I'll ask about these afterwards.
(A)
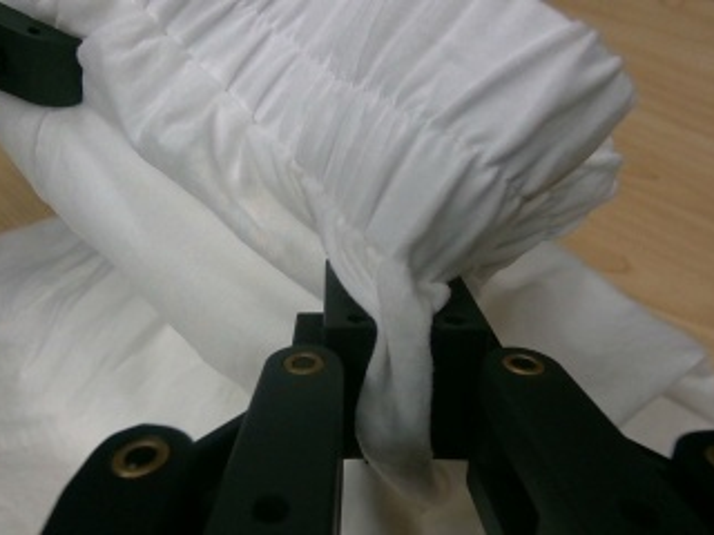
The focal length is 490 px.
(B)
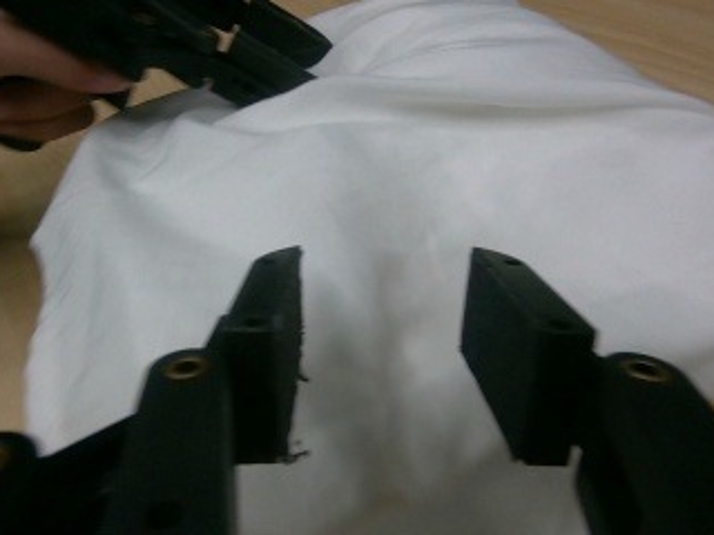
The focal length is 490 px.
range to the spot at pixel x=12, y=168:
11.6 inches
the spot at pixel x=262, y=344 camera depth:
2.8 inches
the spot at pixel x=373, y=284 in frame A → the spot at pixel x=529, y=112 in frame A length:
1.5 inches
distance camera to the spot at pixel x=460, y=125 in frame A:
3.1 inches
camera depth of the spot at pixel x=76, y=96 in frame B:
7.8 inches
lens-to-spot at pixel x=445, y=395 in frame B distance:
4.8 inches
